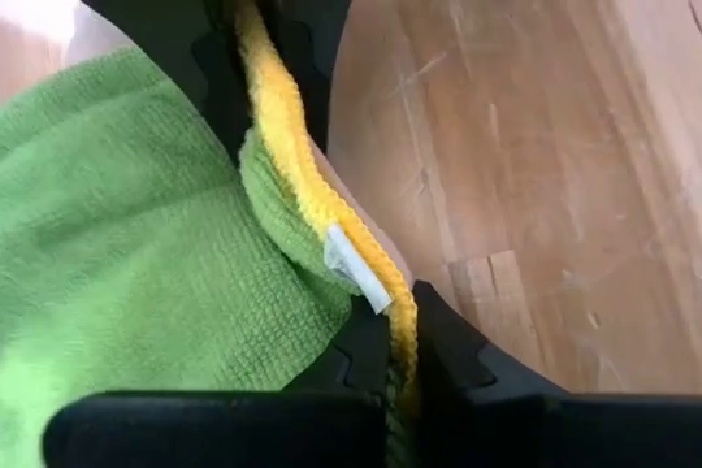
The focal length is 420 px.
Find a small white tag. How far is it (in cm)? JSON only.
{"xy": [358, 265], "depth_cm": 9.2}
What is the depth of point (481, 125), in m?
0.12
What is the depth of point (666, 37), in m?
0.10
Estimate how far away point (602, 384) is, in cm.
9.8
